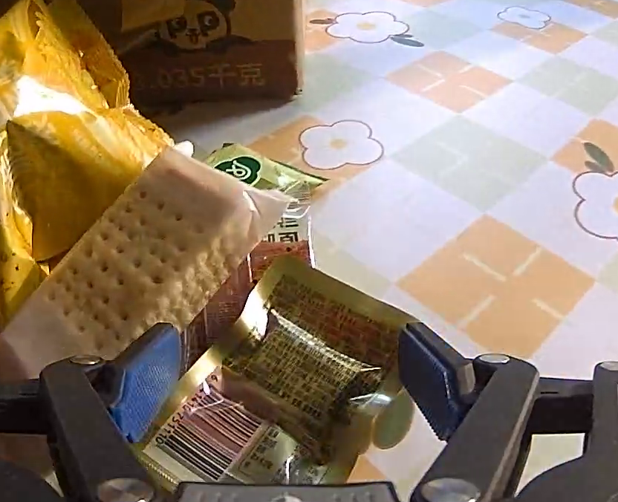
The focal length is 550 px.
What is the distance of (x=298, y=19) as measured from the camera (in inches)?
10.41

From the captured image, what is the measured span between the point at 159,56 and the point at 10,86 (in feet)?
0.386

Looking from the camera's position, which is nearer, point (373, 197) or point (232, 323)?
point (232, 323)

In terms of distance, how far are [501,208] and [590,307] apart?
0.061 m

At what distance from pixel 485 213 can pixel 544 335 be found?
0.064 meters

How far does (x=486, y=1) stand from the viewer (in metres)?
0.393

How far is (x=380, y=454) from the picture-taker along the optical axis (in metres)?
0.144

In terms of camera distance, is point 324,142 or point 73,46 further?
point 324,142

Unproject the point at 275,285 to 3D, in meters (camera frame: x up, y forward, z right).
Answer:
(-0.011, 0.178, -0.011)

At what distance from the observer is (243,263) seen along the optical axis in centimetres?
17.8

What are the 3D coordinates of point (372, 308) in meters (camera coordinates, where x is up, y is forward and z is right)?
(-0.016, 0.155, 0.018)

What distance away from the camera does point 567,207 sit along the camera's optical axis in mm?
223

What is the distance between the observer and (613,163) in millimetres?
241

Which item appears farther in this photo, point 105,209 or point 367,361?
point 105,209

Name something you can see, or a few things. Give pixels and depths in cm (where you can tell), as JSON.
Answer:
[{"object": "small green sachet", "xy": [254, 171]}, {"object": "table", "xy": [551, 168], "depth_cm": 24.2}, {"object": "cracker pack", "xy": [150, 257], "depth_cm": 17.2}, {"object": "gold foil packet", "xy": [298, 376], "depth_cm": 14.6}]

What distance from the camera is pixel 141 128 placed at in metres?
0.226

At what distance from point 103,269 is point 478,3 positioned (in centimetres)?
35.4

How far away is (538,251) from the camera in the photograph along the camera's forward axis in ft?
0.678
